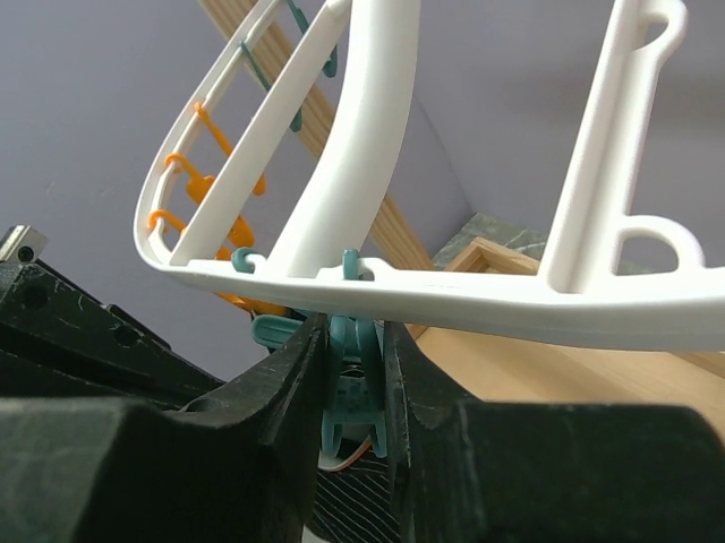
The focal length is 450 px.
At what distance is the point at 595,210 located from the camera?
0.323 feet

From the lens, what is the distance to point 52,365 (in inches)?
6.04

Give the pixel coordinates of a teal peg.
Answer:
(360, 385)

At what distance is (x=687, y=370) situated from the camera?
17.51 inches

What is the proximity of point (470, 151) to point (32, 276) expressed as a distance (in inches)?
25.01

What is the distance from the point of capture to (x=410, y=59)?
0.15 meters

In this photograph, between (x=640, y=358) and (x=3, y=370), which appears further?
(x=640, y=358)

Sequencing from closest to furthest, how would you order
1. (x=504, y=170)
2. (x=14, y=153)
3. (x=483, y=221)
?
(x=14, y=153) → (x=504, y=170) → (x=483, y=221)

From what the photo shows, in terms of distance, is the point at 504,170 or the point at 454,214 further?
the point at 454,214

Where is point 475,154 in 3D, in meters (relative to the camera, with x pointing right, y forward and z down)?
(0.161, 0.689, -0.178)

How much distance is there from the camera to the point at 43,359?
151 millimetres

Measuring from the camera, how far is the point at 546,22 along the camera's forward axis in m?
0.43

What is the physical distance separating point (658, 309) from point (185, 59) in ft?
1.90

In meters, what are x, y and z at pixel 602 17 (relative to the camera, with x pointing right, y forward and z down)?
(0.202, 0.385, -0.220)

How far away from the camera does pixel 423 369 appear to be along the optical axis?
0.10 m

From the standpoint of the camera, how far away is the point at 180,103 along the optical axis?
535 mm

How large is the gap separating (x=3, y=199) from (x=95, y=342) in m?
0.46
